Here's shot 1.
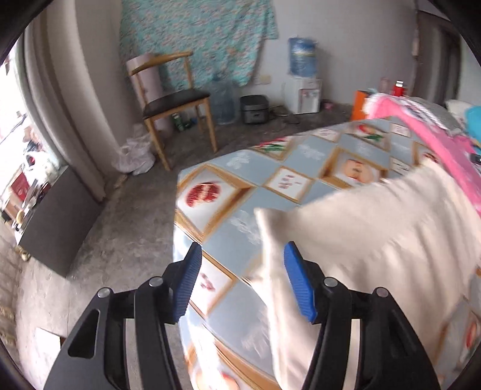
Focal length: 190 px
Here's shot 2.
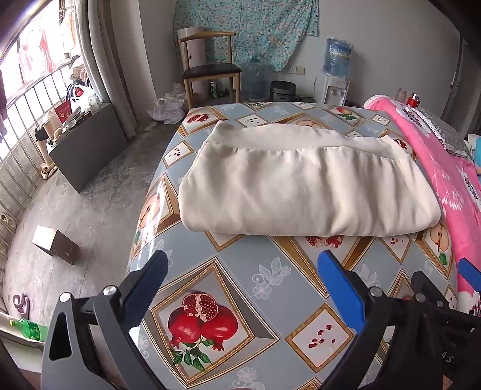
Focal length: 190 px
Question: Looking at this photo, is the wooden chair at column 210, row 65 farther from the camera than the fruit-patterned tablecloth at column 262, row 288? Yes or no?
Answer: yes

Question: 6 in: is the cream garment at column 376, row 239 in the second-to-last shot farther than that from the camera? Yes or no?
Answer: yes

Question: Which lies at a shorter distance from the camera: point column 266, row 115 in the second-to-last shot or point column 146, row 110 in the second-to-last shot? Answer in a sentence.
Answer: Comparing point column 266, row 115 in the second-to-last shot and point column 146, row 110 in the second-to-last shot, the smaller distance from the camera belongs to point column 146, row 110 in the second-to-last shot.

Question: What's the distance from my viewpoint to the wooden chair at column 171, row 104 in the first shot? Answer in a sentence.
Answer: The estimated depth of the wooden chair at column 171, row 104 in the first shot from the camera is 35.3 in.

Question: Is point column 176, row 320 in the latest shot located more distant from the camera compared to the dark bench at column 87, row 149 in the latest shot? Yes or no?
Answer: no

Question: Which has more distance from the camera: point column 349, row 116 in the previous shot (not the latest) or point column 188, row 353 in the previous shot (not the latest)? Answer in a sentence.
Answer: When point column 188, row 353 in the previous shot (not the latest) and point column 349, row 116 in the previous shot (not the latest) are compared by camera distance, the farther is point column 349, row 116 in the previous shot (not the latest).

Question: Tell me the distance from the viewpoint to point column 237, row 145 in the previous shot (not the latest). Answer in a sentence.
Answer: From where the picture was taken, point column 237, row 145 in the previous shot (not the latest) is about 49.0 in away.

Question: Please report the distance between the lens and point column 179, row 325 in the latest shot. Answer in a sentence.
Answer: The estimated depth of point column 179, row 325 in the latest shot from the camera is 7.0 in.

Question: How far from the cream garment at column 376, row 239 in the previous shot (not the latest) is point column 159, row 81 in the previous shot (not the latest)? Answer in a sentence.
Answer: A string stretched from point column 159, row 81 in the previous shot (not the latest) to the cream garment at column 376, row 239 in the previous shot (not the latest) would measure 66.2 in.

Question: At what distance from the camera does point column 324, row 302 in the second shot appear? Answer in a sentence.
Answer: The scene depth at point column 324, row 302 in the second shot is 7.4 in.

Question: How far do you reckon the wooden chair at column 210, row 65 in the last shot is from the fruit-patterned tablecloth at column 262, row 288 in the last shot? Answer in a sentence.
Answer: Going straight from the wooden chair at column 210, row 65 in the last shot to the fruit-patterned tablecloth at column 262, row 288 in the last shot covers 61.2 in.

